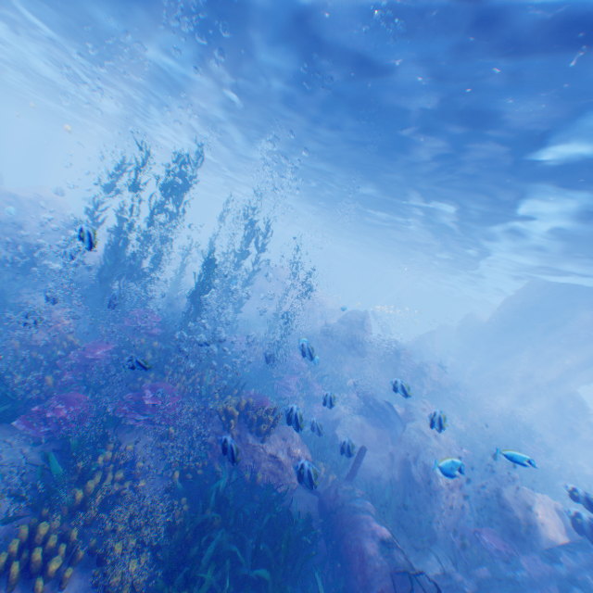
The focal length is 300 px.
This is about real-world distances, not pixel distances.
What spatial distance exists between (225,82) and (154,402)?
1473cm

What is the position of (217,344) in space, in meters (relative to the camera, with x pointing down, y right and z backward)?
(1.83, -3.04, -11.36)

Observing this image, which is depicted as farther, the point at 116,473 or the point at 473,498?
the point at 473,498

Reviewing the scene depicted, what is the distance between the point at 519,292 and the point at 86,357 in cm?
3381

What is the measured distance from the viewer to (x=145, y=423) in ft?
25.1

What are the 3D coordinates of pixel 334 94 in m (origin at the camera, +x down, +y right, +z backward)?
(-8.14, 1.55, -11.91)

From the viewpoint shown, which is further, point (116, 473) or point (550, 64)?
point (550, 64)

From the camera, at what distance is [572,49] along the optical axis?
687cm

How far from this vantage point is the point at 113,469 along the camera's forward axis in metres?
6.39

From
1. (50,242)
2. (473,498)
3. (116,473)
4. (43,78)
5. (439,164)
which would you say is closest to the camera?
(116,473)

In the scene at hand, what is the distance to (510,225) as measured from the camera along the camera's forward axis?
57.4 feet

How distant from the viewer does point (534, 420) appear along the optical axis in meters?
22.8

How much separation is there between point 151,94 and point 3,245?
13723mm

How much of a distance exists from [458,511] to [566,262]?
62.0ft

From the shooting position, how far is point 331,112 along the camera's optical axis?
43.7 ft

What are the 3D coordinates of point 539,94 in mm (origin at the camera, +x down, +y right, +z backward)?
(-5671, 6844, -8344)

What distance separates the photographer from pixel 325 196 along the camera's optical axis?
88.8 ft

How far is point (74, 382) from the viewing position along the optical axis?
8172 mm

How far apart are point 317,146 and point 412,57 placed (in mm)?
9023

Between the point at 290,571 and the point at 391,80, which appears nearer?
the point at 290,571

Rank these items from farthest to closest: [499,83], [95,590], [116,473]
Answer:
[499,83], [116,473], [95,590]

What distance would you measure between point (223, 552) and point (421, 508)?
6677 mm

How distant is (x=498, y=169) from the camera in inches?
494
